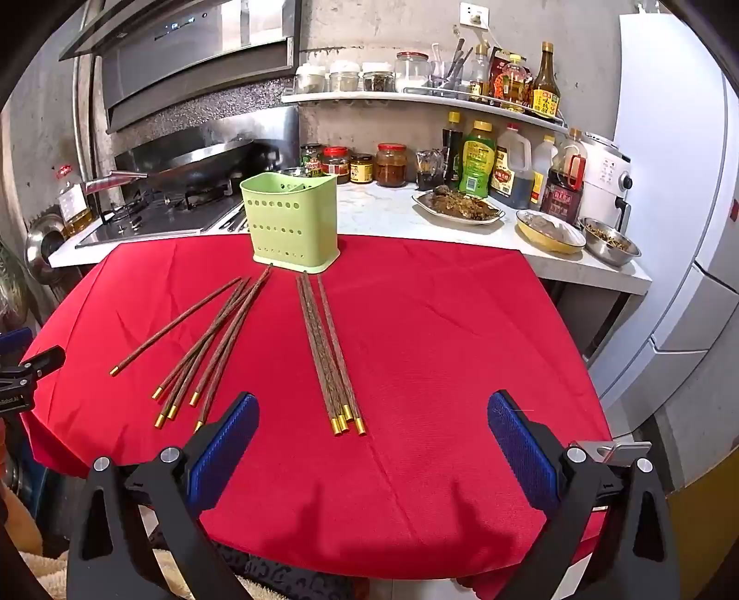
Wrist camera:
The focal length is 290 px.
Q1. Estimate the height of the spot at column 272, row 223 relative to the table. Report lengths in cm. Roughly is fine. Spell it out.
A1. Eight centimetres

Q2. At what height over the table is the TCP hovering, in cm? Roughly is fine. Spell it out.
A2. Thirteen centimetres

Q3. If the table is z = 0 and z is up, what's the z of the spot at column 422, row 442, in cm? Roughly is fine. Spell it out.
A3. Zero centimetres

